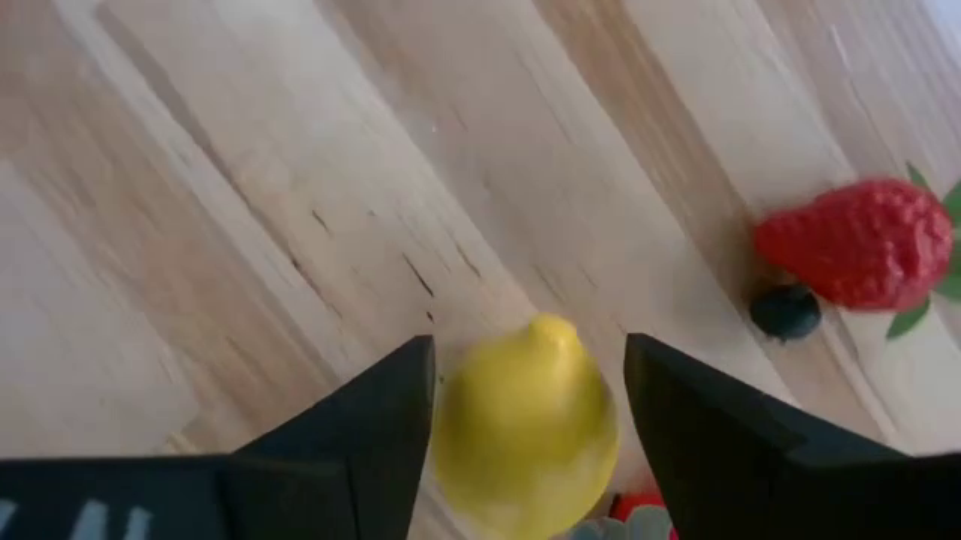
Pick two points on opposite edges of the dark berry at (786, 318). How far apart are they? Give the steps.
True size ≈ 1.4 cm
Edges: (780, 286), (790, 339)
Apparent size = sqrt((790 - 780)^2 + (339 - 286)^2) = 54 px
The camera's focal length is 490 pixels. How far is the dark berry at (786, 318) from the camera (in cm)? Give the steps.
Depth = focal length * true size / apparent size = 490 * 1.4 / 54 = 12.7 cm
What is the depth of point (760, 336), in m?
0.135
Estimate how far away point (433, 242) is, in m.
0.131
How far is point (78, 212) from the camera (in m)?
0.131
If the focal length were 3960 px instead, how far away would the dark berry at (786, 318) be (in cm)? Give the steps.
Depth = focal length * true size / apparent size = 3960 * 1.4 / 54 = 102.7 cm
